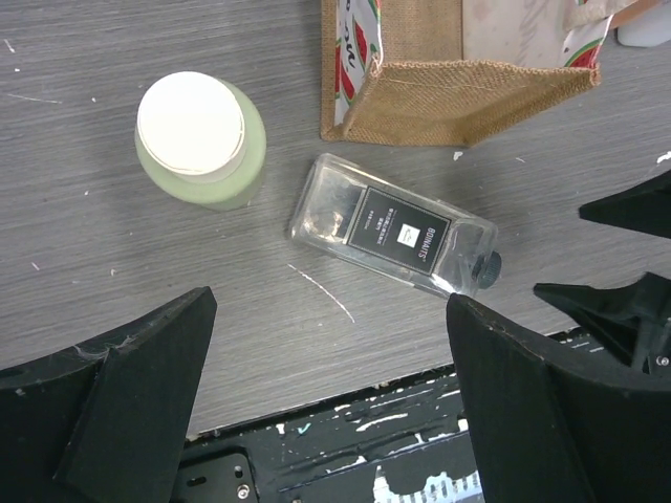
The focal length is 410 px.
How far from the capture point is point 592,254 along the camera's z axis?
41.1 cm

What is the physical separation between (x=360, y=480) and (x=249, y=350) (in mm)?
161

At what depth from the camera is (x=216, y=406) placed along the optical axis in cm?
35.3

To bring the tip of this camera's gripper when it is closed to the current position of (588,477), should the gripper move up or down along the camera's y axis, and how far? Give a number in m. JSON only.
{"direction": "down", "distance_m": 0.022}

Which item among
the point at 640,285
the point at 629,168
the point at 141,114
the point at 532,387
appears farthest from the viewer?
the point at 629,168

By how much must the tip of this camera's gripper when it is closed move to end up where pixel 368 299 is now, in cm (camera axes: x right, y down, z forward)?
(3.2, 2.4, 22.2)

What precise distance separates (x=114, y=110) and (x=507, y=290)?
1.246ft

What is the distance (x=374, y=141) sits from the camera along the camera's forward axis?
0.357 metres

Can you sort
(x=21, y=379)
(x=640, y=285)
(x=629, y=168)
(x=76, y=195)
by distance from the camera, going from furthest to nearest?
1. (x=629, y=168)
2. (x=76, y=195)
3. (x=640, y=285)
4. (x=21, y=379)

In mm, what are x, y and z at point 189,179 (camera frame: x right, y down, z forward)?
(-71, -36, 198)

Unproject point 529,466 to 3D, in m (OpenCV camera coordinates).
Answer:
(0.042, 0.046, 0.088)

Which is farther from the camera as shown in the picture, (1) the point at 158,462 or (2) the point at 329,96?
(2) the point at 329,96

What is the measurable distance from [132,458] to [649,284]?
22.9 centimetres

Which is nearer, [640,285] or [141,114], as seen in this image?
[141,114]

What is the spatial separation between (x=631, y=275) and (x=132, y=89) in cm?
50.2

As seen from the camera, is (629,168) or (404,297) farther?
(629,168)

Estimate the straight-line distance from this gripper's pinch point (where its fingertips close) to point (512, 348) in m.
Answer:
0.069

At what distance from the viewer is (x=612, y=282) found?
1.372ft

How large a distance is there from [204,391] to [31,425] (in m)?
0.311

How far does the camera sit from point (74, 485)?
74 mm

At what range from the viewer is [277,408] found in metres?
0.362

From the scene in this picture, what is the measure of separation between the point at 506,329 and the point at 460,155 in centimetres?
30.2

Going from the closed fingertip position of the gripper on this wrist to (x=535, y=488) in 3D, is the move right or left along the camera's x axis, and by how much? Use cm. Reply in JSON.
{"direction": "right", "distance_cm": 4.5}

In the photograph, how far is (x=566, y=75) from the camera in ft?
0.749

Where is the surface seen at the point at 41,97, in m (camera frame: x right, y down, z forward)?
(-0.225, -0.119, 0.311)

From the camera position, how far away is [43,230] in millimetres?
318

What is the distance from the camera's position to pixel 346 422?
14.76 inches
